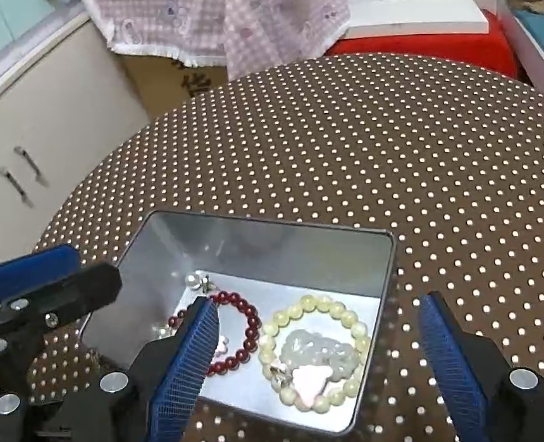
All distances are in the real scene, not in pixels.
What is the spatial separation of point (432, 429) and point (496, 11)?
1677mm

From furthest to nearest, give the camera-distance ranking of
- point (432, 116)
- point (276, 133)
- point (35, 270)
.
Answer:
point (276, 133) > point (432, 116) > point (35, 270)

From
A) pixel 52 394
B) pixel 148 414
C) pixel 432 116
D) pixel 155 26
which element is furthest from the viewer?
pixel 155 26

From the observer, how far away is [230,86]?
0.45m

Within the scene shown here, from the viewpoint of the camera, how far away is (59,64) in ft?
2.82

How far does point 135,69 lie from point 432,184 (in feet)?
3.52

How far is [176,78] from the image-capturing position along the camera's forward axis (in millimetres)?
1084

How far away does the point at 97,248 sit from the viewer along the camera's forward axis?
0.33 m

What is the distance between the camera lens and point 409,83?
0.36m

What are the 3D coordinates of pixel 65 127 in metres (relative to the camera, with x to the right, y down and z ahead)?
(-0.548, -0.238, 0.907)

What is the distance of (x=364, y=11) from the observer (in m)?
1.33

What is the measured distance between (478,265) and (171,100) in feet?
3.66

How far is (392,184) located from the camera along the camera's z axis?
0.28 meters

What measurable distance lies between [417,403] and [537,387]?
0.430ft

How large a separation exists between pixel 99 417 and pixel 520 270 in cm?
23.6

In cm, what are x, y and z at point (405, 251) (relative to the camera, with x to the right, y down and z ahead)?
(8.6, 2.0, 24.3)

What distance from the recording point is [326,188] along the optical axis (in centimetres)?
29.8

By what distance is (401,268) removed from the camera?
0.23 m

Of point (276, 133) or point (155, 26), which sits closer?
point (276, 133)

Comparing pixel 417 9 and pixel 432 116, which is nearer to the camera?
pixel 432 116

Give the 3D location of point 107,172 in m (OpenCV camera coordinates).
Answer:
(-0.185, -0.053, 0.408)

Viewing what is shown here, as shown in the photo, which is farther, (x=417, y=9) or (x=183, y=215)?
(x=417, y=9)

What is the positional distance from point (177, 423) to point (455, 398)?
0.07 m
